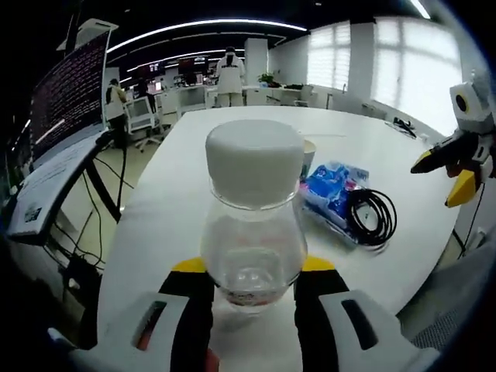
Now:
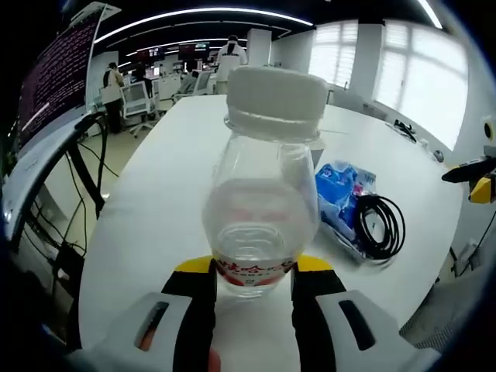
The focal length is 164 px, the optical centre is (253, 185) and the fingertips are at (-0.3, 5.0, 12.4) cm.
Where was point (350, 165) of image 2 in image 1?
[342, 165]
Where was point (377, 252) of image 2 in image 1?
[371, 239]
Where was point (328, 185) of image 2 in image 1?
[321, 184]
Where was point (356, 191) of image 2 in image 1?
[349, 187]
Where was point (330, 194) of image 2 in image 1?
[323, 191]
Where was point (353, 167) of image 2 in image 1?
[345, 166]
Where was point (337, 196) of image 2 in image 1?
[329, 191]
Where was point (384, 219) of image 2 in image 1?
[377, 210]
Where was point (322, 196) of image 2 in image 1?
[315, 192]
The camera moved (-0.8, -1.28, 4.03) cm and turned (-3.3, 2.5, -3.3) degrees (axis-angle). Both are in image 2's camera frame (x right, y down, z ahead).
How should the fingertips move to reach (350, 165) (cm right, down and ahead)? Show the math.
Same point in image 1: (342, 165)
Lens distortion: too large to triangulate
Depth by eye ≈ 25.5 cm
Right of the camera ≈ 17.4 cm
Down from the camera ≈ -3.5 cm
From the fingertips = (right, down, depth) - fingertips = (17.4, -3.5, 25.5) - (-0.3, 5.0, 12.4) = (17.7, -8.5, 13.1) cm
Would the fingertips close on that exact spot? no
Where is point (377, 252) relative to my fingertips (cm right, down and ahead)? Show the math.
Same point in image 1: (371, 239)
Lens distortion: too large to triangulate
Depth by eye ≈ 15.9 cm
Right of the camera ≈ 16.7 cm
Down from the camera ≈ 9.0 cm
From the fingertips = (right, down, depth) - fingertips = (16.7, 9.0, 15.9) - (-0.3, 5.0, 12.4) = (17.0, 4.0, 3.5) cm
Would the fingertips close on that exact spot? no
